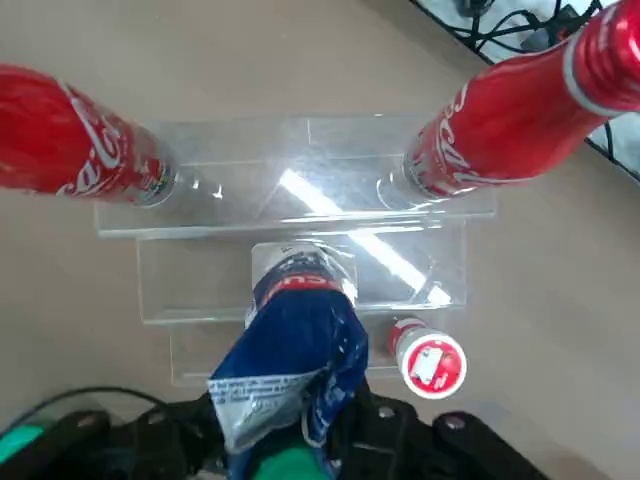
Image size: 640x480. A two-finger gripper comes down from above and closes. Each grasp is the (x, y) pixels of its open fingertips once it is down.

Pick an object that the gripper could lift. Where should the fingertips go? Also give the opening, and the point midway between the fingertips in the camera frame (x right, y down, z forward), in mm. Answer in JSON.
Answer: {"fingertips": [[391, 380], [457, 328]], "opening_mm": 76, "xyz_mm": [92, 100, 349]}

